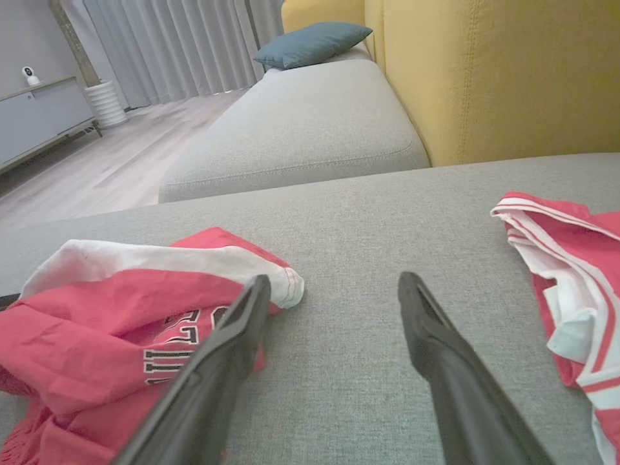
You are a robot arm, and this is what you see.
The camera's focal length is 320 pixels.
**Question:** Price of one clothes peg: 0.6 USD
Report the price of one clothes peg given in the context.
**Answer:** 0.6 USD

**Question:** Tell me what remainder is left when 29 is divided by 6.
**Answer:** Dividing 29 by 6 leaves a remainder of 5.

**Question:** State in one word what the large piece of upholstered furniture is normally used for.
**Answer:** Sitting

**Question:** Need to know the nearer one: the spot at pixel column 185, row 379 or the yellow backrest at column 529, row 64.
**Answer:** spot at pixel column 185, row 379

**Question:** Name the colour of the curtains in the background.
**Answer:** Light grey

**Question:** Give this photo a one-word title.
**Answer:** Laundry

